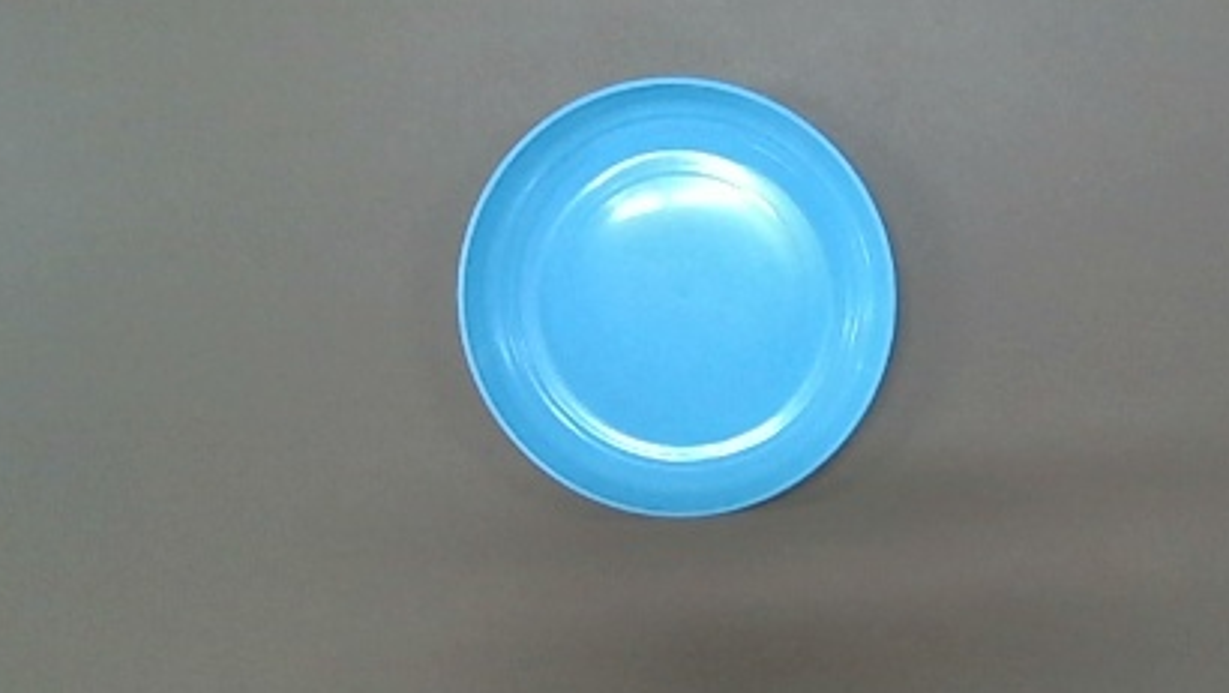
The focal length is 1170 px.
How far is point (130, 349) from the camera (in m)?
0.559
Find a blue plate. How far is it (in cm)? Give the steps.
Location: (678, 262)
Opposite edges: (677, 79), (677, 514)
Span in the image = 514 - 79 = 435 px
Physical span: about 19.6 cm
Depth = focal length * physical span / span in the image = 1170 * 19.6 / 435 = 52.7 cm
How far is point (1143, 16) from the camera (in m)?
0.522
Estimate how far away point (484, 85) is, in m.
0.537
